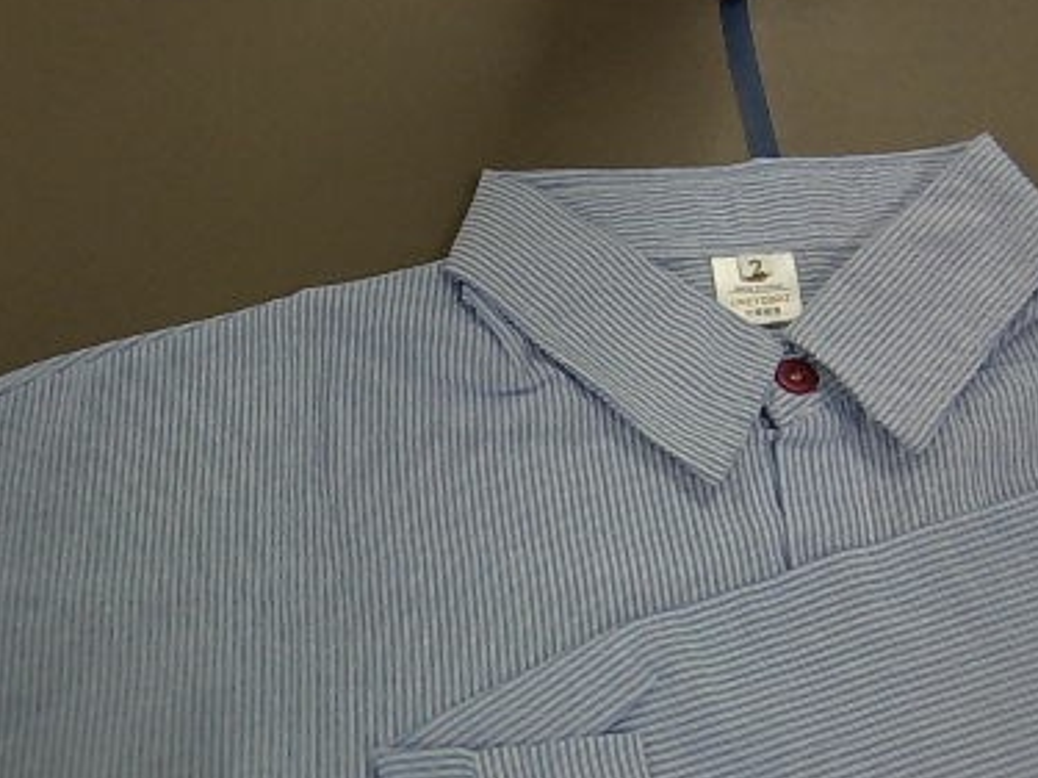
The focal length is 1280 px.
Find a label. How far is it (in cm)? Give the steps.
Pixel: (754, 283)
Edge pixels: (717, 293), (797, 286)
Size in the image = √((797 - 717)² + (293 - 286)²) = 80 px
Actual size ≈ 2.5 cm
Depth = focal length · actual size / size in the image = 1280 · 2.5 / 80 = 40.0 cm
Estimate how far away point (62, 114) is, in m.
0.421
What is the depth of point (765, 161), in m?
0.416
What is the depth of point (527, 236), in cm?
39.3
